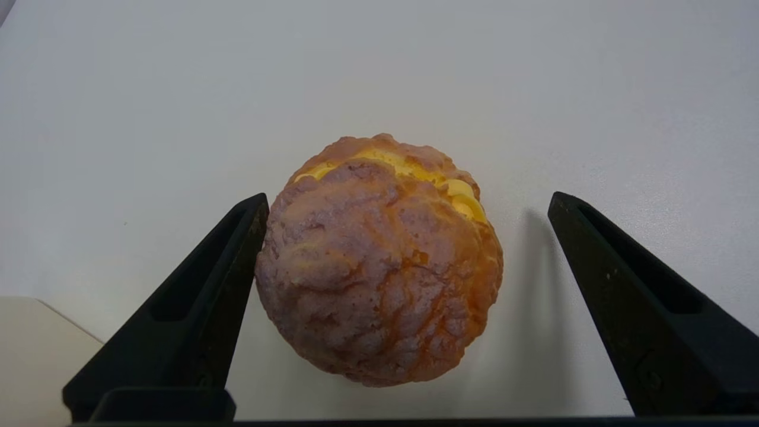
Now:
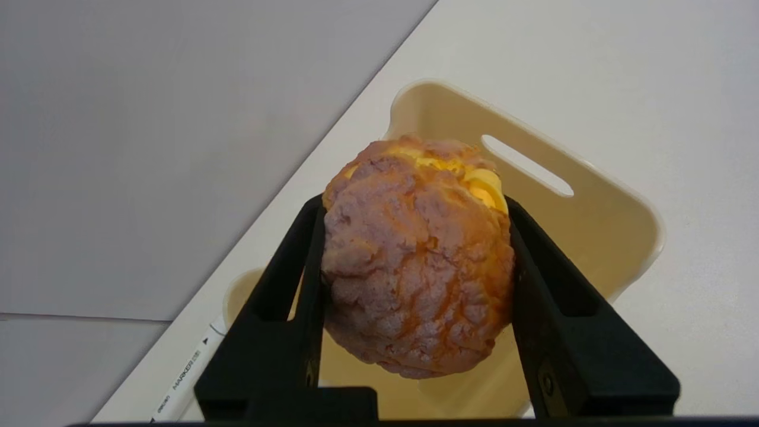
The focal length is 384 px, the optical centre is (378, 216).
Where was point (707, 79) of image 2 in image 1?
[314, 53]
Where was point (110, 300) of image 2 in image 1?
out of view
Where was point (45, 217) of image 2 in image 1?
out of view
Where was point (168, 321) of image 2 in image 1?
out of view
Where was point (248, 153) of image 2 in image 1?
out of view
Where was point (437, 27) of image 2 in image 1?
[24, 45]
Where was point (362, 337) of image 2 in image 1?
on the gripper
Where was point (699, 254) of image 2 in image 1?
hidden
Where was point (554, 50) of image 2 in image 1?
[154, 50]
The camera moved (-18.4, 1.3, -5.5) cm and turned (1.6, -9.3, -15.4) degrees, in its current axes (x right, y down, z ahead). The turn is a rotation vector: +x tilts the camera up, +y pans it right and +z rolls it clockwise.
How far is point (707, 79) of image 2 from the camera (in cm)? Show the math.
Same point in image 1: (314, 53)
Lens distortion: small
Without the rotation = (314, 53) rotated by (-1.6, 9.3, 15.4) degrees = (420, 63)
Parallax in x = 420 - 707 = -287 px
Pixels from centre = 420 - 378 = 42 px
Depth = (focal length * move right - pixels from centre * move ahead) / parallax = (384 * (-18.4) - 42 * (-5.5)) / (-287) = (-7065.6 - (-231)) / (-287) = -6834.6 / (-287) = 23.8 cm
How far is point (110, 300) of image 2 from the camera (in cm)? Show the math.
Same point in image 1: out of view, so can't triangulate
Estimated depth ~ 24.5 cm
